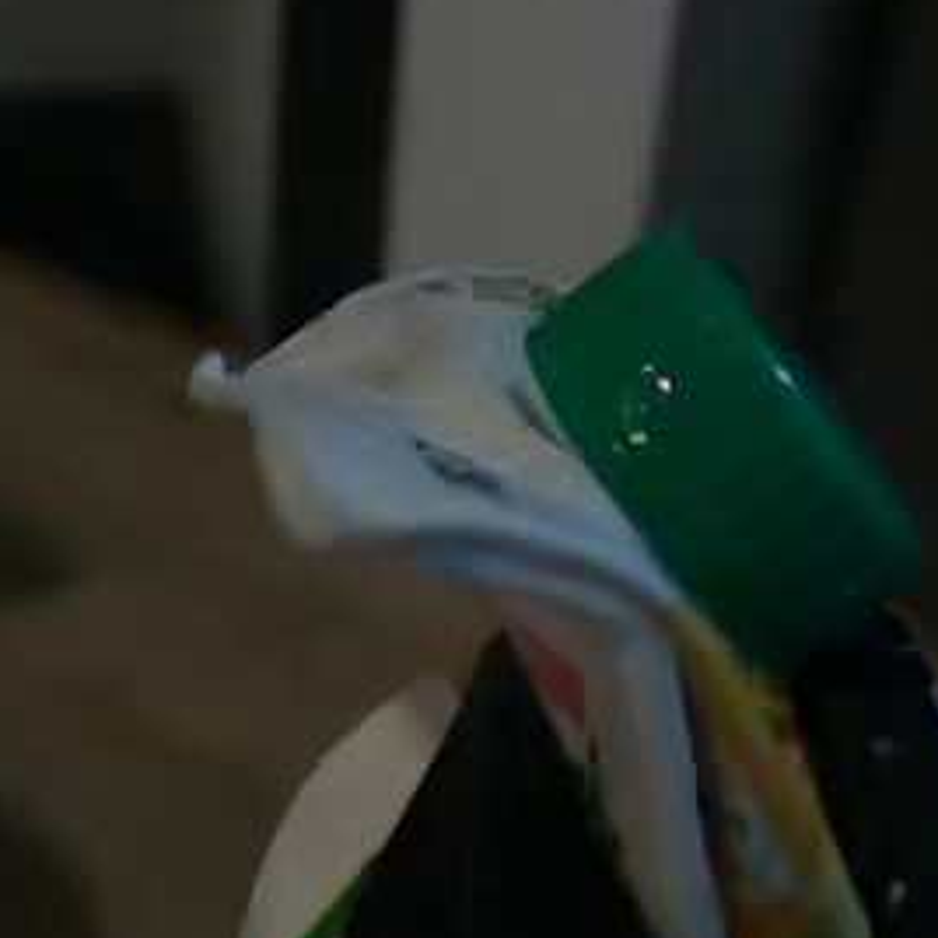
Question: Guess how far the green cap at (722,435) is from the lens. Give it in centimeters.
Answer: 7.6 cm

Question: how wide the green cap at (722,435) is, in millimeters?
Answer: 12 mm

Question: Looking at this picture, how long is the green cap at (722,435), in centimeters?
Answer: 2.5 cm

